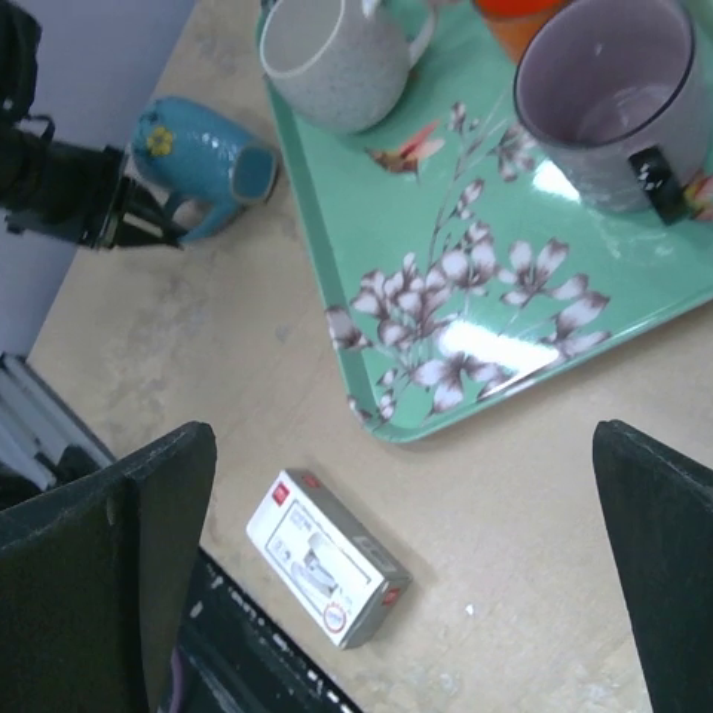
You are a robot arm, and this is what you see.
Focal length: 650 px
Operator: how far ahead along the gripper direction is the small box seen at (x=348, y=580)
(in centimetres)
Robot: 6.2 cm.
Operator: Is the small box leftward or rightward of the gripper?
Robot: Left.
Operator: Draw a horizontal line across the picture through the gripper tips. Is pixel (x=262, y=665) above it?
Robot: No.
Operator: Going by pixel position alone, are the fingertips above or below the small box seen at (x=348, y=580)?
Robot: Above.
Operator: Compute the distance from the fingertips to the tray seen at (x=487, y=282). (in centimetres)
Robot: 28.3 cm.
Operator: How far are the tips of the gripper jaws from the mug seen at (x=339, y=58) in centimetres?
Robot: 35.5 cm.
